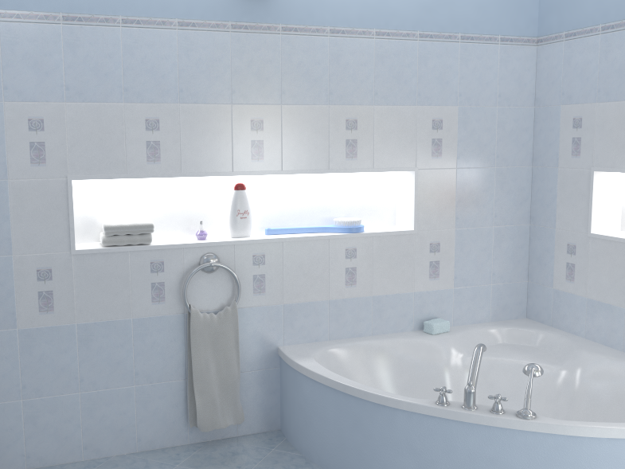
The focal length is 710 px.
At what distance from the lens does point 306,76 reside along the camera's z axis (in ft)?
11.4

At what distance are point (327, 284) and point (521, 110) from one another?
148cm

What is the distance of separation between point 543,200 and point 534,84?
0.65 meters

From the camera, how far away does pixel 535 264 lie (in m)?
4.09

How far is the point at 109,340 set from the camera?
129 inches

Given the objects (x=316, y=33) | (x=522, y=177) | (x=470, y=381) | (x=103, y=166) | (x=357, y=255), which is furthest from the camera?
(x=522, y=177)

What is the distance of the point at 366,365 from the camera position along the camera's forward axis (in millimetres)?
3681

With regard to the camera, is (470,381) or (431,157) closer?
(470,381)

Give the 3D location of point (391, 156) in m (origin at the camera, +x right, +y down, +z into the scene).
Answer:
(0.41, -0.41, 3.72)

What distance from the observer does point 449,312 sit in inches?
157

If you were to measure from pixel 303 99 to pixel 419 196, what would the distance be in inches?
32.9

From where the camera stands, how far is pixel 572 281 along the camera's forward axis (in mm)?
3822

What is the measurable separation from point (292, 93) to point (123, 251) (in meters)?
1.12

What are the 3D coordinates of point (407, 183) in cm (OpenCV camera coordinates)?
(51, -28, 386)

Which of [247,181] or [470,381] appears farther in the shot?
[247,181]

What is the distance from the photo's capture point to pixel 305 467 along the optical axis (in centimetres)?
326

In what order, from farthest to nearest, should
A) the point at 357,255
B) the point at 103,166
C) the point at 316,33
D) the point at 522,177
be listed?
the point at 522,177
the point at 357,255
the point at 316,33
the point at 103,166

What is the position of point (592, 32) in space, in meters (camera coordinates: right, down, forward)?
(1.41, -1.02, 3.60)

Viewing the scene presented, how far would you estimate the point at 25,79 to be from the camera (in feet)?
9.84

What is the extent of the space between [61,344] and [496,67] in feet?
8.76

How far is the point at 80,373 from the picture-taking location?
3.24 metres

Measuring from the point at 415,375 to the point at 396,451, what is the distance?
0.81 m

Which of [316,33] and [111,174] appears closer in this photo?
[111,174]
